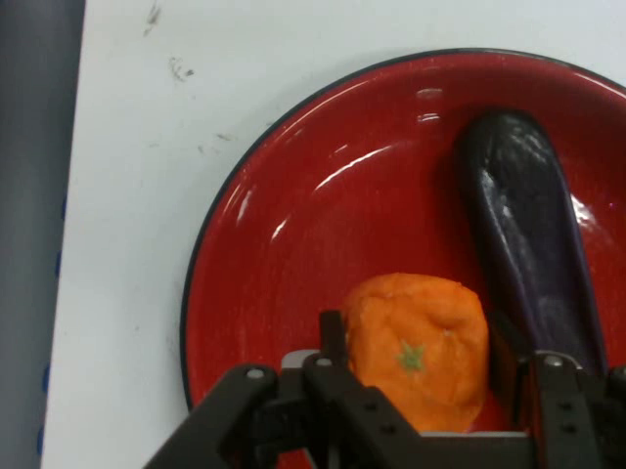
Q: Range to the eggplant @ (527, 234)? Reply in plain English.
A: Estimated at 0.245 metres.
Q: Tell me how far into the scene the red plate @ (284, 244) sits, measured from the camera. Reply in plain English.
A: The camera is 0.288 metres from the red plate @ (284, 244).
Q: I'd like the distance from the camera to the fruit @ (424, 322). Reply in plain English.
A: Approximately 0.168 metres.
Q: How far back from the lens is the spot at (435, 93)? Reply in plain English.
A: Roughly 0.276 metres.
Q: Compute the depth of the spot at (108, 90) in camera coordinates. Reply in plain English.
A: About 0.324 metres.
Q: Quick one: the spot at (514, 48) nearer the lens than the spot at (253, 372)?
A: no
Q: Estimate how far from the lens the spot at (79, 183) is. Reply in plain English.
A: About 0.316 metres from the camera.
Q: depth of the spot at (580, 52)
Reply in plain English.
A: Approximately 0.295 metres.
